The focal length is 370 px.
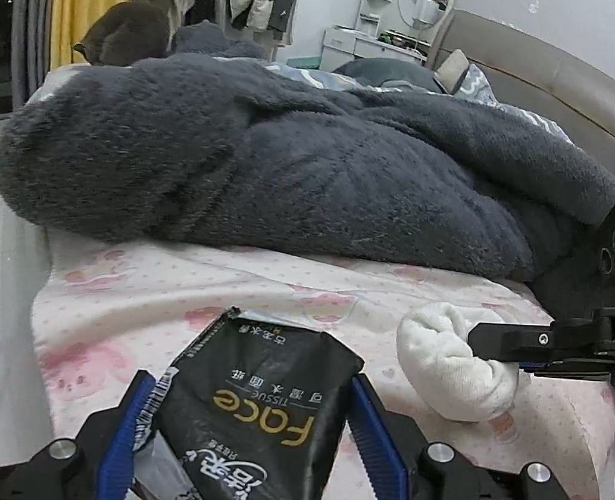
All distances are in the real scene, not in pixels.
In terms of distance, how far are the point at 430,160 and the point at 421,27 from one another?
2179 millimetres

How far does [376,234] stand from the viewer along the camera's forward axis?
31.9 centimetres

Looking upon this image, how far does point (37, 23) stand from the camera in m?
1.11

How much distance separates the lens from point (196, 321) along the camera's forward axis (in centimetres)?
21.9

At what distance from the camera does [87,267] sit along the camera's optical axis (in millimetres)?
241

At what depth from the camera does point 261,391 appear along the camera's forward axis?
10.4 centimetres

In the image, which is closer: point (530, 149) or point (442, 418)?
point (442, 418)

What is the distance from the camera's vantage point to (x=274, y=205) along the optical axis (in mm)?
291

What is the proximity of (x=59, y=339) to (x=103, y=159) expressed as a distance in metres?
0.12

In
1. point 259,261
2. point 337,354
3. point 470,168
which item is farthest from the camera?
point 470,168

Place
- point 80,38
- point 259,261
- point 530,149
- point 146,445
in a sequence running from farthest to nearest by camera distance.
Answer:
1. point 80,38
2. point 530,149
3. point 259,261
4. point 146,445

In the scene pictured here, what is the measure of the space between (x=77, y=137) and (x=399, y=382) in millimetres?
265

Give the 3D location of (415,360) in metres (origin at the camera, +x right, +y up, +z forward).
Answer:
(0.051, -0.049, 0.157)

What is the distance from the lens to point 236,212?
0.28m

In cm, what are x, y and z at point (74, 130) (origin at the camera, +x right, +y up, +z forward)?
(-14.7, 8.2, 19.4)

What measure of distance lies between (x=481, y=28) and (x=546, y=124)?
0.89 meters

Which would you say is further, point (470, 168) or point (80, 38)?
point (80, 38)

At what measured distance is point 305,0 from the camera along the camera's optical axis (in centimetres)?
205.1

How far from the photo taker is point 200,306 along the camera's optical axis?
222 millimetres

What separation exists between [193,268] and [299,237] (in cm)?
9.6

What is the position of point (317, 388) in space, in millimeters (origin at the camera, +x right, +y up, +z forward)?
(4, -43, 108)

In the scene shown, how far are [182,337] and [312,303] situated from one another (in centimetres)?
9.0

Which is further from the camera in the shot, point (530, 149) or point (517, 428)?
point (530, 149)
